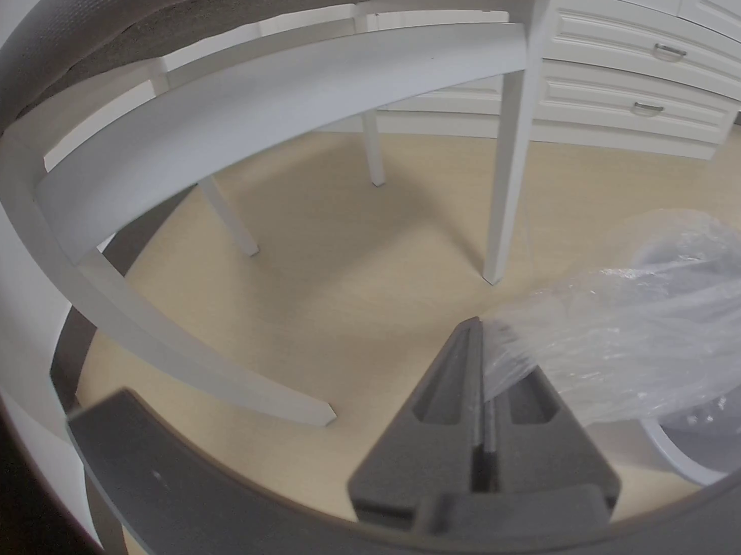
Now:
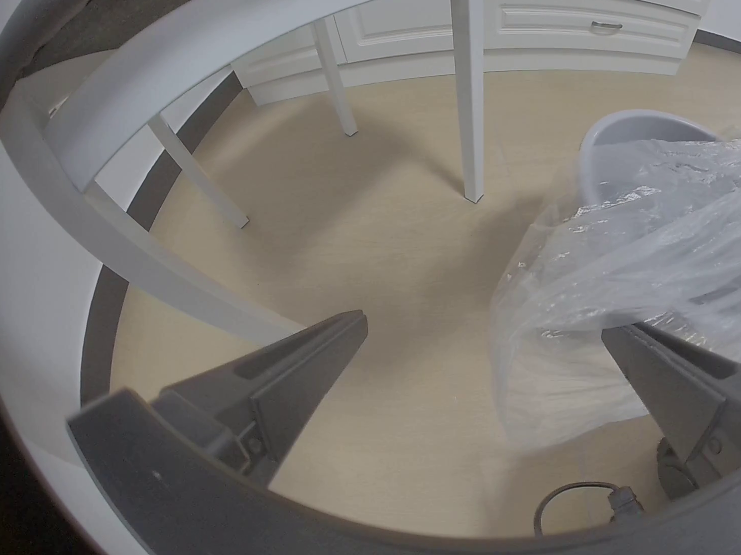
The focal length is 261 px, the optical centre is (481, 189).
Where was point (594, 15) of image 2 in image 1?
[638, 96]
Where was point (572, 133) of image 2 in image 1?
[603, 219]
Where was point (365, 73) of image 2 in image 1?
[403, 122]
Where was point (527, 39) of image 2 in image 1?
[567, 113]
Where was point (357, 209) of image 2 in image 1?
[370, 268]
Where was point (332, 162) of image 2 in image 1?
[354, 210]
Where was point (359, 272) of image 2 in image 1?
[360, 337]
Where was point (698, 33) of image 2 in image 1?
[737, 116]
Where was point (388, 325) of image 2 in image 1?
[380, 400]
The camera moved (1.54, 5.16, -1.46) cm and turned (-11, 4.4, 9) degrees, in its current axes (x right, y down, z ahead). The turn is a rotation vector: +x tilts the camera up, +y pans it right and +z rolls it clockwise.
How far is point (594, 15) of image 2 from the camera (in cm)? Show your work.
Match in image 1: (638, 96)
Lens distortion: too large to triangulate
Depth ~ 66.1 cm
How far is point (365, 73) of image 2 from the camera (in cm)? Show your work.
Match in image 1: (403, 122)
Lens distortion: too large to triangulate
Depth ~ 73.2 cm
